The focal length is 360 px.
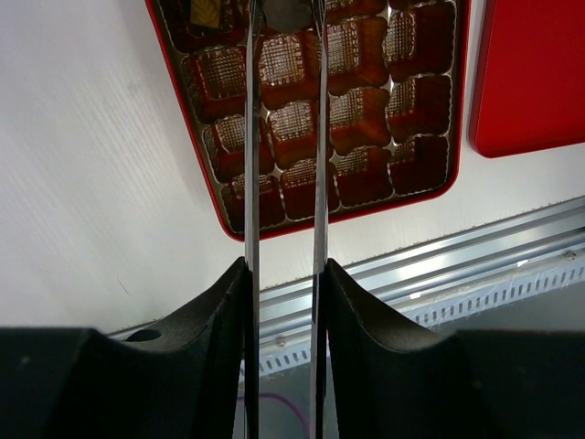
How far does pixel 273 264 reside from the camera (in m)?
0.36

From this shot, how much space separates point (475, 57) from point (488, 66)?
0.043 feet

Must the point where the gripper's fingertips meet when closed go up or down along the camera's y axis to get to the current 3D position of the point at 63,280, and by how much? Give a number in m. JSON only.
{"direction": "down", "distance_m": 0.037}

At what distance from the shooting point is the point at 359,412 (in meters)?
0.07

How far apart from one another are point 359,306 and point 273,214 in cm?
18.9

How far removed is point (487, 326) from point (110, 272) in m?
0.45

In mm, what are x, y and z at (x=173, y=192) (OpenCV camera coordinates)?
(-102, -25, 304)

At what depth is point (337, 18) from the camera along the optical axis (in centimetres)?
21.7

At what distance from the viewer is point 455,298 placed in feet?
1.39

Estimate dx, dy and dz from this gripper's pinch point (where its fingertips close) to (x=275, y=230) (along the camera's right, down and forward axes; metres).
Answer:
(-0.010, -0.011, 0.125)

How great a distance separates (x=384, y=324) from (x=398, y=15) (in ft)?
0.68

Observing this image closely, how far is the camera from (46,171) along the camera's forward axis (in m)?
0.28

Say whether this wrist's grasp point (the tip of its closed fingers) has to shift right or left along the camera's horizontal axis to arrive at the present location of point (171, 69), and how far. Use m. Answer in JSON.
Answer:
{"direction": "left", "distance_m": 0.067}

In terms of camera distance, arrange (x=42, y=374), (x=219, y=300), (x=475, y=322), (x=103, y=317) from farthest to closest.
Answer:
(x=475, y=322) → (x=103, y=317) → (x=219, y=300) → (x=42, y=374)

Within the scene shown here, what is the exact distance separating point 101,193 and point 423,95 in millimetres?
264

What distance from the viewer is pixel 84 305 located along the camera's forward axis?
350mm

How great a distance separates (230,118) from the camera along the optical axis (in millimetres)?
243

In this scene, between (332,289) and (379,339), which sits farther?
(332,289)

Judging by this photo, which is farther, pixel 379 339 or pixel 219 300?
pixel 219 300

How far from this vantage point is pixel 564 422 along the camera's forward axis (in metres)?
0.03

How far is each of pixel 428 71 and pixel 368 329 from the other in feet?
0.72

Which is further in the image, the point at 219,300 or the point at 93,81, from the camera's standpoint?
the point at 93,81

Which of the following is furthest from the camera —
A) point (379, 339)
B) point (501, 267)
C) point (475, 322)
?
point (475, 322)

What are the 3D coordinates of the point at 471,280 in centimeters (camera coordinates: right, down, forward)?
(20.6, 6.8, 41.3)

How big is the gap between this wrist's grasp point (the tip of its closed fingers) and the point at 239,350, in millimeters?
50

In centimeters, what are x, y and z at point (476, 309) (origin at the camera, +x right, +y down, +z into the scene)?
(22.7, 10.9, 44.2)

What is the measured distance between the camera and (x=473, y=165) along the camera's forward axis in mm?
336
